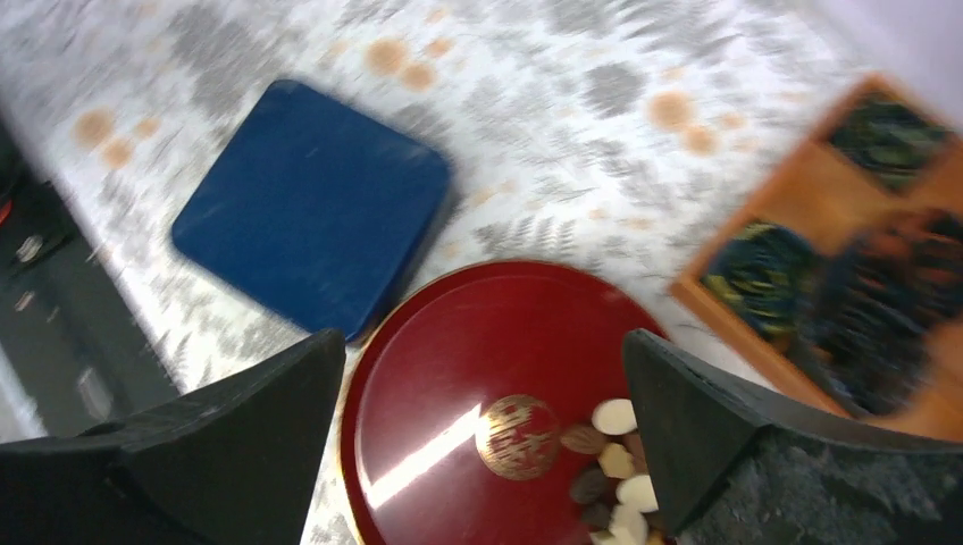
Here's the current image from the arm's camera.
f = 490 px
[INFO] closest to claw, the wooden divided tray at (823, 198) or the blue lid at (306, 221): the blue lid
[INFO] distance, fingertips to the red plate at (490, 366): 28.8 cm
